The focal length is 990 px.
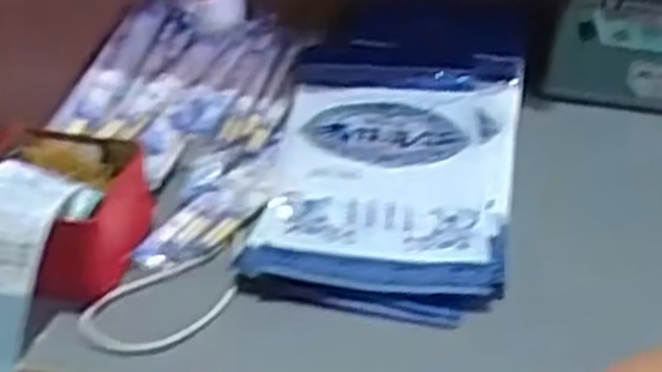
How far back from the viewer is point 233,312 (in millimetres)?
611

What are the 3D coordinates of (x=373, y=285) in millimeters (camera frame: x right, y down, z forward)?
(27, 62, 621)

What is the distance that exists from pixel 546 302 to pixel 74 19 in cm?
50.2

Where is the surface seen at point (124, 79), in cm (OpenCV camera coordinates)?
(-16.2, -8.4, 79.5)

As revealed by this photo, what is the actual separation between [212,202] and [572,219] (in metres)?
0.28

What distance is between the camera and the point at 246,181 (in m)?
0.72

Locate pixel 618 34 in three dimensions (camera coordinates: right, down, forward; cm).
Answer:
(25.3, -13.3, 85.0)

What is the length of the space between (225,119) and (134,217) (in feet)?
0.47

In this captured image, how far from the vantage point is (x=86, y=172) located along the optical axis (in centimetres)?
65.4

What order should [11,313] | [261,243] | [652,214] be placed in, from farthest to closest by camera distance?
[652,214]
[261,243]
[11,313]

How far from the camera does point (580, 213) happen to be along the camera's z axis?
78.4 cm

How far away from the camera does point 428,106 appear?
0.81 meters

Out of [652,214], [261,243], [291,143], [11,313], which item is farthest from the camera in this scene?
[652,214]

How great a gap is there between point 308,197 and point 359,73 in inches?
8.06

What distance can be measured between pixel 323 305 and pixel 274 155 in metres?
0.17

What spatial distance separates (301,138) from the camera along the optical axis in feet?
2.45

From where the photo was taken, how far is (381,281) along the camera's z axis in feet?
2.05

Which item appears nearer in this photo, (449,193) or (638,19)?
(449,193)

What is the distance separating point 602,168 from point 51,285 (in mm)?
458

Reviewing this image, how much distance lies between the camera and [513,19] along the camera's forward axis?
0.91 meters

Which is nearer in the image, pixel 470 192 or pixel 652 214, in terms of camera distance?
pixel 470 192

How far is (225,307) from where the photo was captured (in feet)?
2.01

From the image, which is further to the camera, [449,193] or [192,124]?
[192,124]
